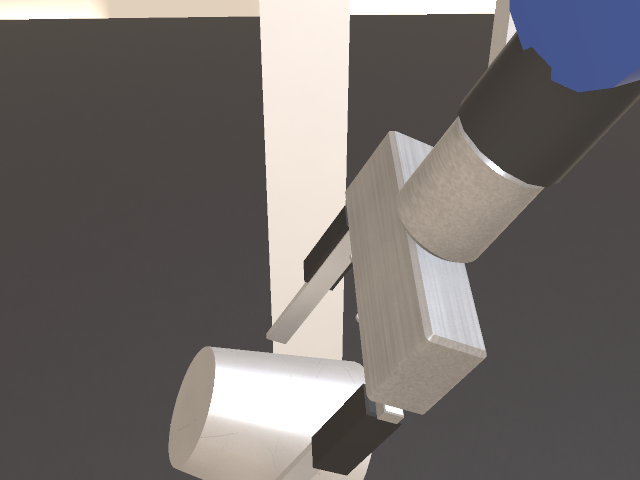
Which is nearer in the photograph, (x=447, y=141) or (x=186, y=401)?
(x=447, y=141)

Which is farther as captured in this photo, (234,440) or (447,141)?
(234,440)

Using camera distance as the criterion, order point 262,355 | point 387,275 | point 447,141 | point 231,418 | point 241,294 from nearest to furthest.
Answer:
point 447,141 → point 387,275 → point 231,418 → point 262,355 → point 241,294

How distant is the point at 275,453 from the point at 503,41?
8.965 ft

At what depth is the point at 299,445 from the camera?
1.221 feet

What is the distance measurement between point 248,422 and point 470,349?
0.443 feet

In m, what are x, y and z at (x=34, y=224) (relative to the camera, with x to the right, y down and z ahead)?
(-0.881, -0.048, 2.444)

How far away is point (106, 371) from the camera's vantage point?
188.6 cm

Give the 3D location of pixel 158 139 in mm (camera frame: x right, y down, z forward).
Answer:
(-601, -374, 2950)

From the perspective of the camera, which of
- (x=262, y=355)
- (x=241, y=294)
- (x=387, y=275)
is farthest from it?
(x=241, y=294)

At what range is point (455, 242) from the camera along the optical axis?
28.9 centimetres

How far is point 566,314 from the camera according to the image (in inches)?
81.60

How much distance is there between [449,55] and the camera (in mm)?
3713

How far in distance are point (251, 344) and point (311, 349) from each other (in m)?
0.896

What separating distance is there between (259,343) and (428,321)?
68.00 inches

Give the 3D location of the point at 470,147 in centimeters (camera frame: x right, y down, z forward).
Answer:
(5.1, -3.2, 27.1)

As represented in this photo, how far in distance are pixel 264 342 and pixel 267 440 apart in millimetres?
1620

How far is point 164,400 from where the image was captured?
5.922 feet

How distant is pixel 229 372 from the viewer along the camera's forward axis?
37.5cm

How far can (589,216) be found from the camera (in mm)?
2489

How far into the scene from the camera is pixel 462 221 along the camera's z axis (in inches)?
11.13

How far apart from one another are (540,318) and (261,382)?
70.49 inches
